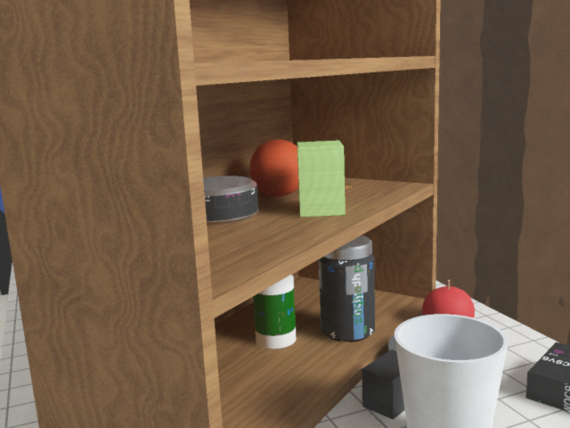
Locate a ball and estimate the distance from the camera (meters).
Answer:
[275, 168], 0.670 meters

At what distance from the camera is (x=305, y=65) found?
468mm

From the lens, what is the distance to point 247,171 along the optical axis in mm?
757

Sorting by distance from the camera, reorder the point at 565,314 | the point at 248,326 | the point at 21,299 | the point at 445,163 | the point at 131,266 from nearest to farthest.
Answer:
the point at 131,266 → the point at 21,299 → the point at 248,326 → the point at 565,314 → the point at 445,163

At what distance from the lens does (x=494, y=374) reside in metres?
0.444

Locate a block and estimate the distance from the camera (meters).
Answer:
[321,178], 0.597 meters

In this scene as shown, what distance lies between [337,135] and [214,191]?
26.8cm

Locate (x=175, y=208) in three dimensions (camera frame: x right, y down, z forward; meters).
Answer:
(-0.069, -0.004, 0.380)

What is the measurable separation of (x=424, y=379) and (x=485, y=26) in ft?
3.216

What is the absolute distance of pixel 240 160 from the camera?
743mm

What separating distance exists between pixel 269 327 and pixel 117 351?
0.237 metres

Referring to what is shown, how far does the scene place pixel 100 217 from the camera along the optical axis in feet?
1.388

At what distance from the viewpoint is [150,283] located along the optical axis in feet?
1.343

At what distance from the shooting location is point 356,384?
1.987 feet

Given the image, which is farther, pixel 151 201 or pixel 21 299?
pixel 21 299

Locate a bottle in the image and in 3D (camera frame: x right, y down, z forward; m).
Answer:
(275, 315), at (-0.010, 0.110, 0.653)

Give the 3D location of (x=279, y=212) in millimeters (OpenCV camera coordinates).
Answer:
(-6, -1, 631)

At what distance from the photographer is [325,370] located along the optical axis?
2.002 ft

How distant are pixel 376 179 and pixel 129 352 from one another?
43.9cm

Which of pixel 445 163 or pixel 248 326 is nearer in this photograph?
pixel 248 326
